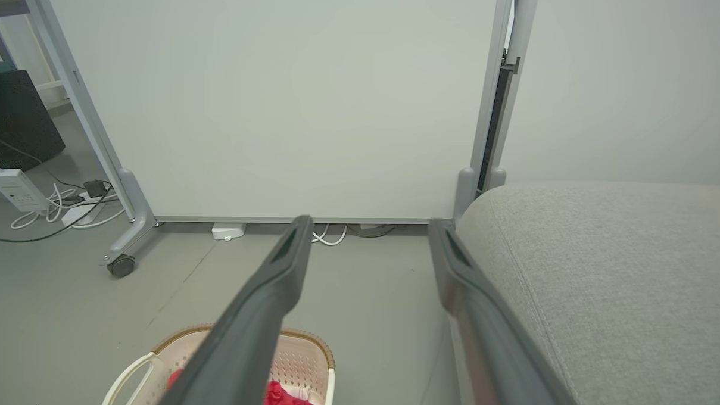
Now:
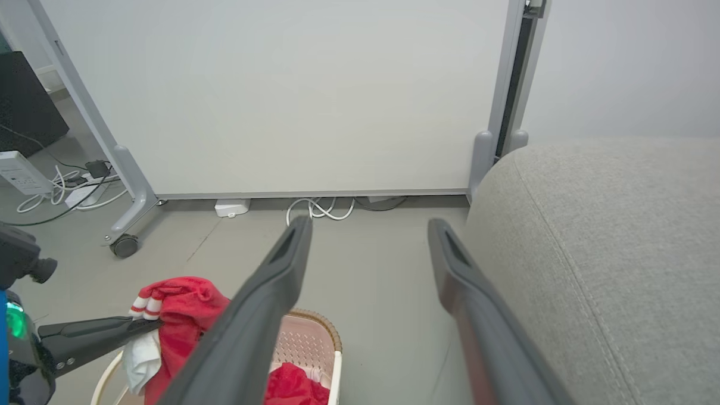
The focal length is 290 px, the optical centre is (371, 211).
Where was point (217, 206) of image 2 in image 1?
[214, 230]
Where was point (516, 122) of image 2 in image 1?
[495, 161]
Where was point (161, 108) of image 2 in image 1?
[169, 136]
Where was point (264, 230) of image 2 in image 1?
[258, 254]
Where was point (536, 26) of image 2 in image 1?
[511, 80]
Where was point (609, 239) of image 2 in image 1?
[561, 271]
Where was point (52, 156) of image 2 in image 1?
[50, 174]
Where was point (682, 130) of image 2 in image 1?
[643, 171]
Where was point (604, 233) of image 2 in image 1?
[557, 265]
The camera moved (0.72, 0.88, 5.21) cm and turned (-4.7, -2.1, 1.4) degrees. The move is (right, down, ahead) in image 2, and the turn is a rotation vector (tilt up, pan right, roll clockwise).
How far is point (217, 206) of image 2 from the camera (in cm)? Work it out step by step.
Match in image 1: (214, 230)
Lens distortion: small
Corrected for the turn = (214, 230) rotated by (4.7, 2.1, -1.4) degrees = (228, 210)
Disparity in x = 228 - 217 = 11 px
Pixels from centre = 228 - 371 = -143 px
Depth = (focal length * move right - pixels from centre * move ahead) / disparity = (290 * 0.72 - (-143) * 5.21) / 11 = (208.8 - (-745.03)) / 11 = 953.83 / 11 = 86.7 cm
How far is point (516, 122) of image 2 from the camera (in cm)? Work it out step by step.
Match in image 1: (495, 161)
Lens distortion: small
Corrected for the turn = (495, 161) rotated by (4.7, 2.1, -1.4) degrees = (509, 132)
Disparity in y = 132 - 122 = 10 px
Pixels from centre = 132 - 211 = -79 px
Depth = (focal length * move down - pixels from centre * move ahead) / disparity = (290 * 0.88 - (-79) * 5.21) / 10 = (255.2 - (-411.59)) / 10 = 666.79 / 10 = 66.7 cm
